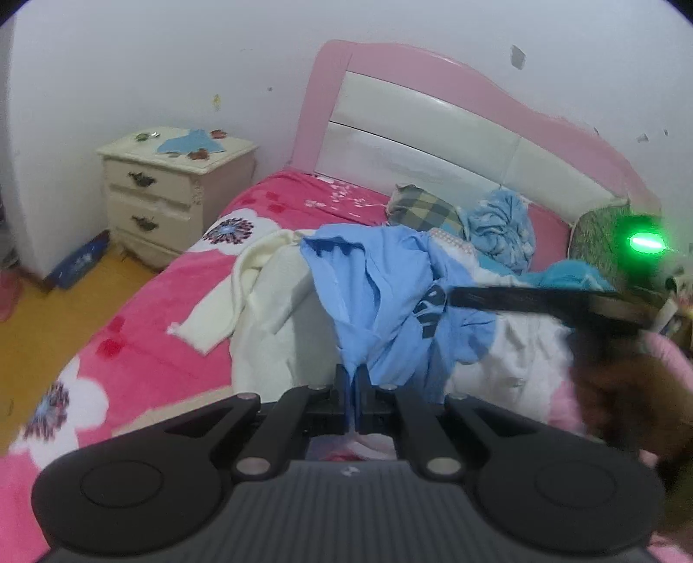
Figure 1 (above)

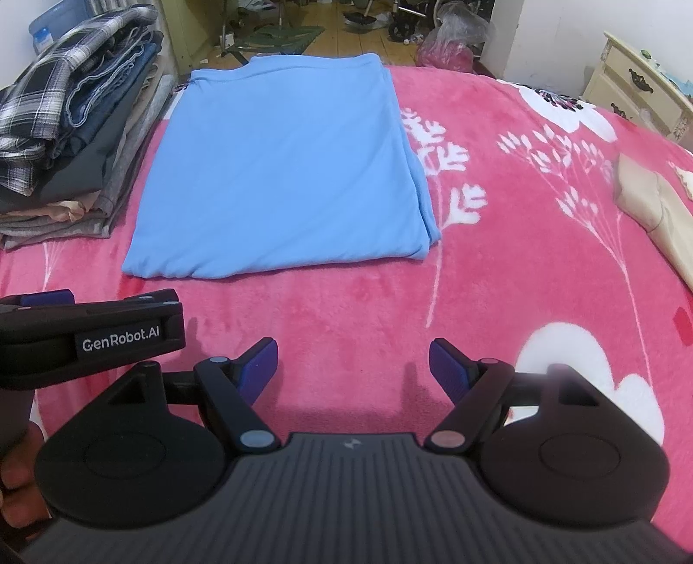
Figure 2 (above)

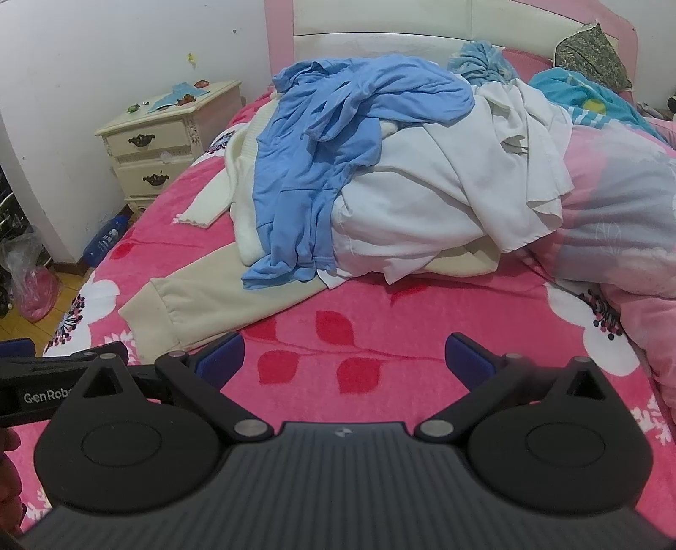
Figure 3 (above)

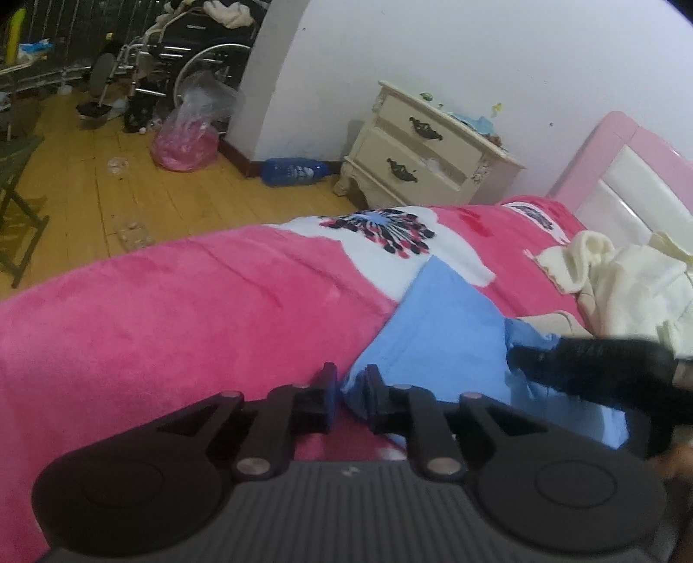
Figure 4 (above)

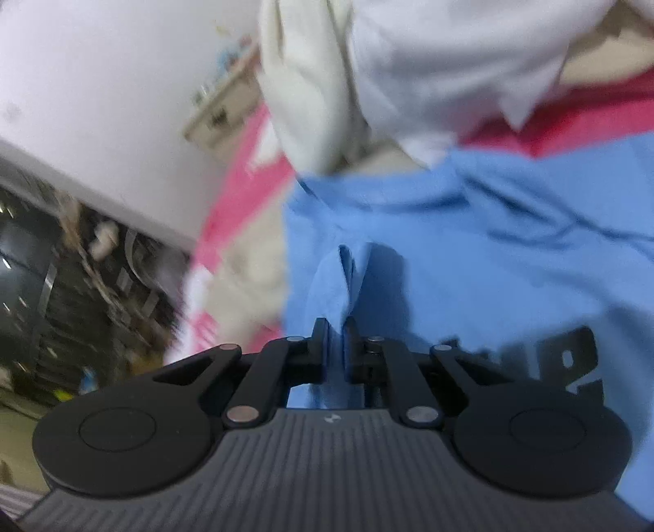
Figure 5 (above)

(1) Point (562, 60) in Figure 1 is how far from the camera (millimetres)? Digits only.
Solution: 690
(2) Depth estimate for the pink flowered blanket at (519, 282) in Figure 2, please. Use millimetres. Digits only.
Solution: 196
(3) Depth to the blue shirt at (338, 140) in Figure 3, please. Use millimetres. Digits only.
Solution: 324
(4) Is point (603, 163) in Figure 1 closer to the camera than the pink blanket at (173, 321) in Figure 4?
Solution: No
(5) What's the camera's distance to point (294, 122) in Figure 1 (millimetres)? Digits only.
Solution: 1046
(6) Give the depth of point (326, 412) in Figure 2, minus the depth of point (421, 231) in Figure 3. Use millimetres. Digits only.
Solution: -141
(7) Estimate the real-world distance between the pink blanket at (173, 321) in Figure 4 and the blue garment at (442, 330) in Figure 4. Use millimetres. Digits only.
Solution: 171
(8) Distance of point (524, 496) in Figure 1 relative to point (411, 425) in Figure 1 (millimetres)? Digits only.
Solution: 35
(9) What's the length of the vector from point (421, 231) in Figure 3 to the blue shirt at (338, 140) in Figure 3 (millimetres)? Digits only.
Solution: 136
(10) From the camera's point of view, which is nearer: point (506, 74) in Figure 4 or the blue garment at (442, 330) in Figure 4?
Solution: blue garment at (442, 330) in Figure 4
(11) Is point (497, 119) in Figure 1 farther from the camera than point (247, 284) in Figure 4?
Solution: Yes
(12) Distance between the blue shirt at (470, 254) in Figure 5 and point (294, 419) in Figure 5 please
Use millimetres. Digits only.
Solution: 145
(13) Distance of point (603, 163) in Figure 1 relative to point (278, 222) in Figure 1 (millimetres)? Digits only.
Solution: 1150
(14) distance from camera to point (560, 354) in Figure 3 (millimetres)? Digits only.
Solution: 286
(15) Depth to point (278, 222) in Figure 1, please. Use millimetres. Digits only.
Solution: 798
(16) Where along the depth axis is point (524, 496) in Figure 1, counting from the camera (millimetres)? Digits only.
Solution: 43
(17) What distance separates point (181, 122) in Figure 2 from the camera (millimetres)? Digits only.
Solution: 282
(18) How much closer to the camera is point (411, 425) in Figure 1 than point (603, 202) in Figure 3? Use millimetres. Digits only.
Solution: 179
